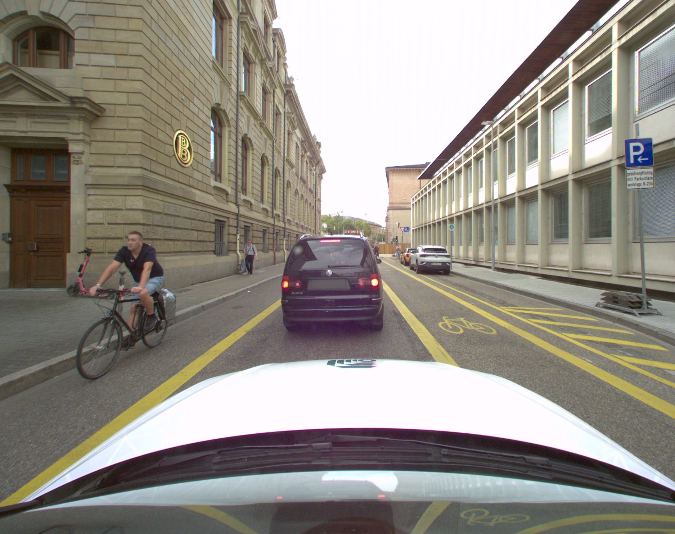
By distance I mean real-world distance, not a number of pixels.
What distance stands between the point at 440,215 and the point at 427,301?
24284mm

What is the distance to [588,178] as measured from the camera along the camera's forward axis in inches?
420

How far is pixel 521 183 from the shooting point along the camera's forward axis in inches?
584

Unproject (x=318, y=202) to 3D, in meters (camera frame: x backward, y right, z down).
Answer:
(-49.48, -3.16, -10.67)

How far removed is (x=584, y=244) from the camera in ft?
36.3

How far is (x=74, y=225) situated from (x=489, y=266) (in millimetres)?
19814

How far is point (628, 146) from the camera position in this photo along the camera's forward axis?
606cm

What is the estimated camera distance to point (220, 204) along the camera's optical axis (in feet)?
43.0

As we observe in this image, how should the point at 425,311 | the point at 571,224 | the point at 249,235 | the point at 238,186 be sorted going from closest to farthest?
1. the point at 425,311
2. the point at 571,224
3. the point at 238,186
4. the point at 249,235

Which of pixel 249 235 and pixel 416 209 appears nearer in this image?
pixel 249 235

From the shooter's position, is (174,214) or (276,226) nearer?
(174,214)

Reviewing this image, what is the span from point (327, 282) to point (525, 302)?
661 cm

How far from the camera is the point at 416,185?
6241 cm

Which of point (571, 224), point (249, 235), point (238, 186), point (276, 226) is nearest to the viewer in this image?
point (571, 224)

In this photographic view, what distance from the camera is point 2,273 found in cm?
867

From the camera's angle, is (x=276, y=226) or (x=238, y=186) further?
(x=276, y=226)

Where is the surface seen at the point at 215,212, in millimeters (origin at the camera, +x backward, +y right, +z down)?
(-12904, -5208, -2346)

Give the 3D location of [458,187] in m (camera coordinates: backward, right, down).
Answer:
(-24.40, 10.07, -6.53)

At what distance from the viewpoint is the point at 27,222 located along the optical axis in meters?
8.88

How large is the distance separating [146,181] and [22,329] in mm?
4574

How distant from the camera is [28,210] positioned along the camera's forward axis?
8786 millimetres

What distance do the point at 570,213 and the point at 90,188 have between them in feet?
52.5

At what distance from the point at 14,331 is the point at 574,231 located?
15.7 meters
